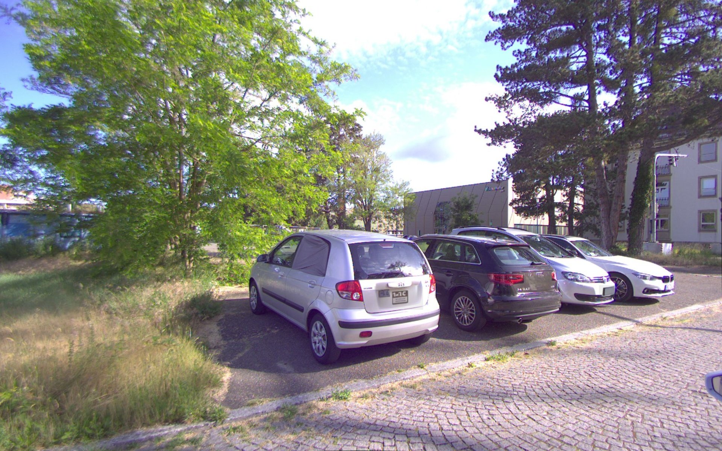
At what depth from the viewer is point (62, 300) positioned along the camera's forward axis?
6236mm

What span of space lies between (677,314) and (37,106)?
14982mm

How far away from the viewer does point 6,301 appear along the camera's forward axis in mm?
6244

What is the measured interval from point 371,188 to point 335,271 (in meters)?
43.9

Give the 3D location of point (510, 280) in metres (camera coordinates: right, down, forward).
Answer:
(2.16, 0.74, 5.44)

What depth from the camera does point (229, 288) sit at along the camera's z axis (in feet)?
27.3

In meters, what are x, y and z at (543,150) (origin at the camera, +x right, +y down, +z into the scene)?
(11.46, -4.76, 23.64)

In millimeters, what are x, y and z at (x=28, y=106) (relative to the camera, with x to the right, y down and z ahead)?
(-9073, -3165, 10000)

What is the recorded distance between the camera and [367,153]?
50.2 metres

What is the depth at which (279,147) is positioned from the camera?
10.0 m

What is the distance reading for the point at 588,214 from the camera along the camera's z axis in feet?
160

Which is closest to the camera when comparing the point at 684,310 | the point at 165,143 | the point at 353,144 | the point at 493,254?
the point at 493,254

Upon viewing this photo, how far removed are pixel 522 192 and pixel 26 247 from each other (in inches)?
2016

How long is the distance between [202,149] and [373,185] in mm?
42309

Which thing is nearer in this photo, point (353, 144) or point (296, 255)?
point (296, 255)

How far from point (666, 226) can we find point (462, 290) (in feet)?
158

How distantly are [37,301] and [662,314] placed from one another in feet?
38.3

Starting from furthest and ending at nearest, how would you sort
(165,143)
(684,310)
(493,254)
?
1. (684,310)
2. (165,143)
3. (493,254)

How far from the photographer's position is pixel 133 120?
7.03 m

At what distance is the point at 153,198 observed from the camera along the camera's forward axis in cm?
707

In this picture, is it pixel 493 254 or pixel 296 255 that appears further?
pixel 493 254

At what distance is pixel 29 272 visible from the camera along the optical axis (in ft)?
27.6

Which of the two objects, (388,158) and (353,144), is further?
(388,158)
